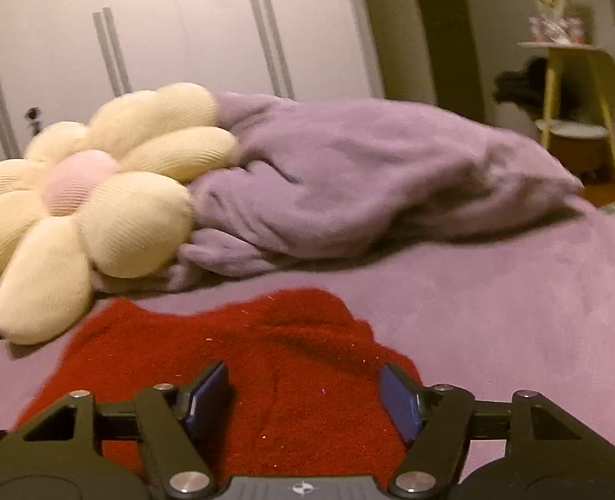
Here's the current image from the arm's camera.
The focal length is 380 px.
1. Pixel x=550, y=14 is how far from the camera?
126 cm
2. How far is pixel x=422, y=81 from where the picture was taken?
345 cm
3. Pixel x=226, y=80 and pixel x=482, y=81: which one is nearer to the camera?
Pixel x=226, y=80
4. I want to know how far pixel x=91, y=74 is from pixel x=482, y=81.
271 cm
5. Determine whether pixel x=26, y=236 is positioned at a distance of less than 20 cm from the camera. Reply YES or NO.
NO
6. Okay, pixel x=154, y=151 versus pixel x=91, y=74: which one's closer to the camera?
Pixel x=154, y=151
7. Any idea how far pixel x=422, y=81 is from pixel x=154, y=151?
359 cm
